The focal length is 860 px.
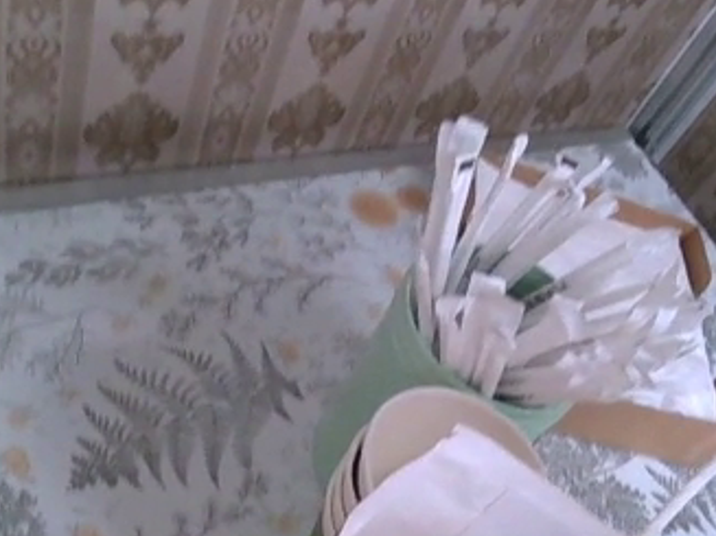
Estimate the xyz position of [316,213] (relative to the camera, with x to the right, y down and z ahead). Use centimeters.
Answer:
(-3.2, -4.1, 65.9)

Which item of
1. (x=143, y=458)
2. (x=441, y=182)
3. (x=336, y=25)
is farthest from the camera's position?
(x=336, y=25)

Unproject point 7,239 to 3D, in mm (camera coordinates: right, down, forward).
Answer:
(-224, -18, 549)

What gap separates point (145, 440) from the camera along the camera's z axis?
0.491 metres

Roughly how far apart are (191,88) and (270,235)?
11.5 centimetres

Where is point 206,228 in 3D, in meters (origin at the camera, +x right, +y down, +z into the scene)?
(-0.107, -0.027, 0.612)

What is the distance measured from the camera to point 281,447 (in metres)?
0.519

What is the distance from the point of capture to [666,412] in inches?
22.57

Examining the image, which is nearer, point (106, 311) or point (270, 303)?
point (106, 311)

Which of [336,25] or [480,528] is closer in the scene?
[480,528]

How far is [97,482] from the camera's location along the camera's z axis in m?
0.465

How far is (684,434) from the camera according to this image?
587 mm

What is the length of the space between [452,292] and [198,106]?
286mm

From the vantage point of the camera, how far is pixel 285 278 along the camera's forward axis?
607mm

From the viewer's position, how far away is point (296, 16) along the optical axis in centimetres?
60.4

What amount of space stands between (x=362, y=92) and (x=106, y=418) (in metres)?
0.340

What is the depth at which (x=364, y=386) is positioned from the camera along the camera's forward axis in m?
0.457

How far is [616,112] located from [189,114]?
1.581 ft

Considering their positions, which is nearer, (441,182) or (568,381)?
(568,381)

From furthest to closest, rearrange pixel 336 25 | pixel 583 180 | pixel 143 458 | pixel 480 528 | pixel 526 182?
1. pixel 526 182
2. pixel 336 25
3. pixel 143 458
4. pixel 583 180
5. pixel 480 528

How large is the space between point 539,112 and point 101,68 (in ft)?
1.438

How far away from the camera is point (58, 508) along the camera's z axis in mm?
448

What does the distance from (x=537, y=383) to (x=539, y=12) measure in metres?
0.438
